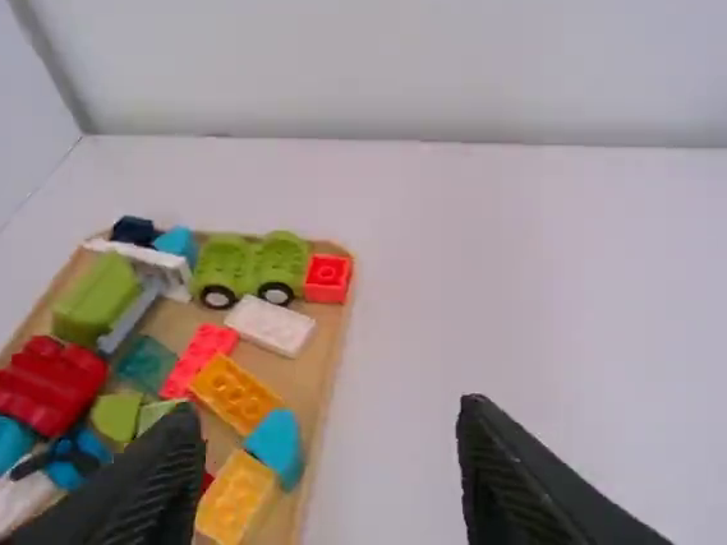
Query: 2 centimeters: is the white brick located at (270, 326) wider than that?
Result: yes
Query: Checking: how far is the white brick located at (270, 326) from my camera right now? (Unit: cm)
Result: 37.8 centimeters
